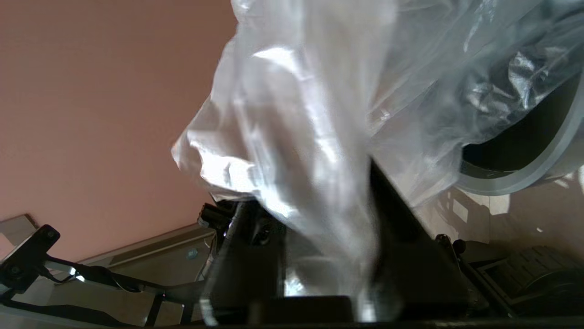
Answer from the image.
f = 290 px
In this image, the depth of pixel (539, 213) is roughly 55.4cm.
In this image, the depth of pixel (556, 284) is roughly 48.5cm.
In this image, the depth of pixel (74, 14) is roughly 73.5cm.
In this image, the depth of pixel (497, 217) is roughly 68.4cm.
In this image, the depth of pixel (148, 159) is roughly 90.1cm.
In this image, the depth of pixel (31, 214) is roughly 88.6cm.
